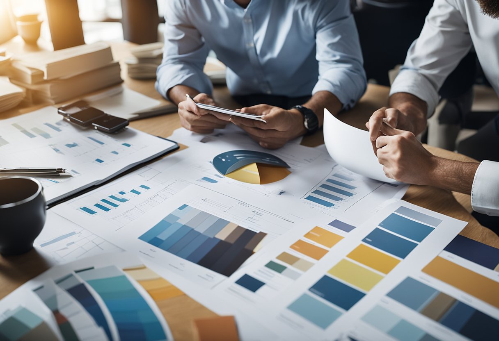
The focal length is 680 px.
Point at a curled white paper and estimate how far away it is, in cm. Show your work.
Location: (351, 148)
Edges: (323, 110), (392, 183)
Size in pixels = √((392 − 323)² + (183 − 110)²) = 100 px
True size ≈ 20.6 cm
Depth = focal length × true size / size in pixels = 680 × 20.6 / 100 = 140.1 cm
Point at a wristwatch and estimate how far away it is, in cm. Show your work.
Location: (308, 119)
Edges: (299, 105), (316, 131)
Size in pixels = √((316 − 299)² + (131 − 105)²) = 31 px
True size ≈ 7.3 cm
Depth = focal length × true size / size in pixels = 680 × 7.3 / 31 = 160.1 cm
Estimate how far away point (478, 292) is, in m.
1.142
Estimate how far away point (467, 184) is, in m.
1.368
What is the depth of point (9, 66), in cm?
183.7
